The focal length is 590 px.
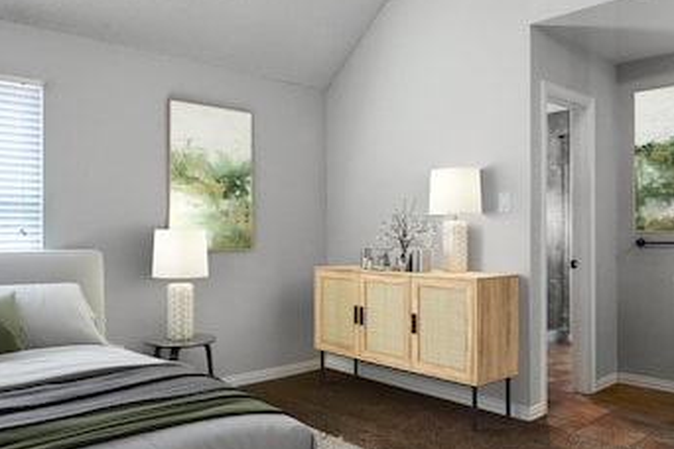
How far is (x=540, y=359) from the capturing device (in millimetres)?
3718

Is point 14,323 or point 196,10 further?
point 196,10

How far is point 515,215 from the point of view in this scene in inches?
144

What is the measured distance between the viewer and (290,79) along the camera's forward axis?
4.69 m

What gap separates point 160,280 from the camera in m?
3.97

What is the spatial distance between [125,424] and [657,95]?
13.9 feet

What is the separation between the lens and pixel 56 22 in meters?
3.49

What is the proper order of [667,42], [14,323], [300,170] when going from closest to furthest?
[14,323]
[667,42]
[300,170]

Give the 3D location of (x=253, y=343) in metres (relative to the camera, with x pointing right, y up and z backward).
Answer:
(-0.65, -0.91, -4.44)

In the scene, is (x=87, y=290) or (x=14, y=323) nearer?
(x=14, y=323)

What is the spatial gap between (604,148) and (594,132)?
0.24 meters

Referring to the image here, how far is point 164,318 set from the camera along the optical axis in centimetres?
399

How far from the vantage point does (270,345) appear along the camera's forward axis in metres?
4.56

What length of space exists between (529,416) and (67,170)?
320 cm

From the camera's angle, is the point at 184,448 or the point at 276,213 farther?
the point at 276,213

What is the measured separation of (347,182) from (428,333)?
161 cm

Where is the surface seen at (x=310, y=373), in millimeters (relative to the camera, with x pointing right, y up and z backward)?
(-228, -1205, -4732)

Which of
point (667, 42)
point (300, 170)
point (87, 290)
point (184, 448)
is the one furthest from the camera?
point (300, 170)

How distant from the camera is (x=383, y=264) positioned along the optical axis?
4.07 metres

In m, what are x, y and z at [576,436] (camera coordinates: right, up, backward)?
(1.32, -1.18, -3.35)

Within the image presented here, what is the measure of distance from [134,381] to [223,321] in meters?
2.17

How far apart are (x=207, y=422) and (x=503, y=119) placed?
2.74 m

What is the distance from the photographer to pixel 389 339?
12.6 ft
